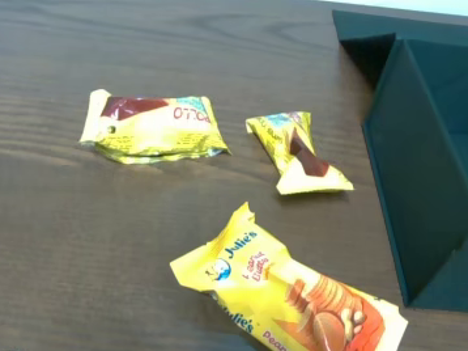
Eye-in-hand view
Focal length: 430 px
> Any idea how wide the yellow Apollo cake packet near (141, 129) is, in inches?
1.8 inches, roughly.
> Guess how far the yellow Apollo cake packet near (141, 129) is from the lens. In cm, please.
It's about 29.9 centimetres away.
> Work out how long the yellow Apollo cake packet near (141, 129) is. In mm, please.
Best guess, 95 millimetres.
